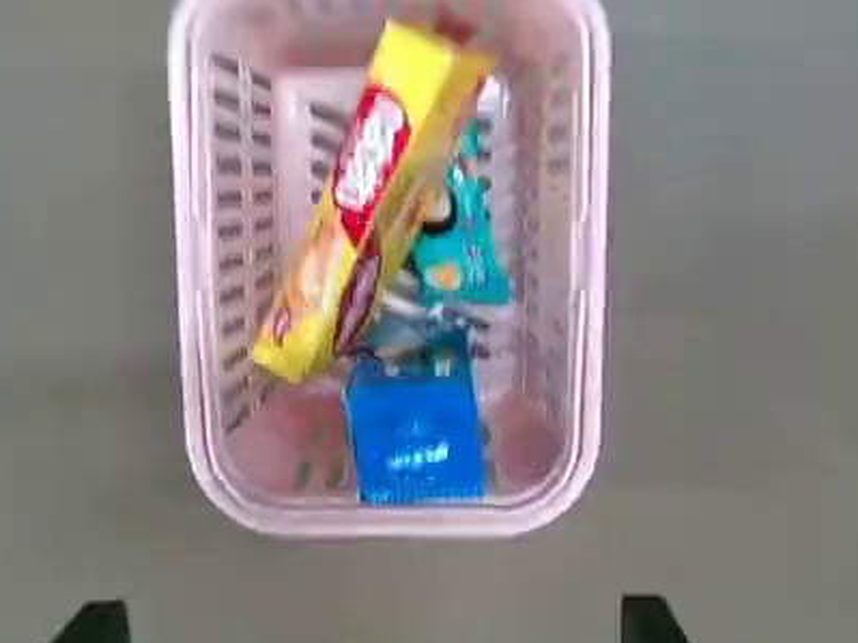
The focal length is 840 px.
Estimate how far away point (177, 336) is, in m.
0.55
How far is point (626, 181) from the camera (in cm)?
53.4
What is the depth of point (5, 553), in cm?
57.1
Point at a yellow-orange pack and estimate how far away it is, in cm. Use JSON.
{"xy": [422, 82], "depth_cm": 39.7}
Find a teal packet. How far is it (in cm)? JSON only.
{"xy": [456, 265], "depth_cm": 50.3}
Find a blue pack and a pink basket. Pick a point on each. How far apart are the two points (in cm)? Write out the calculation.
Blue pack: at (413, 405), depth ≈ 37.0 cm
Pink basket: at (280, 18), depth ≈ 43.4 cm
Offset across the image ≈ 20.7 cm
Depth offset = 43.4 - 37.0 = 6.4 cm
Distance = √(offset across the image² + depth offset²) = √(20.7² + 6.4²) = 21.7 cm
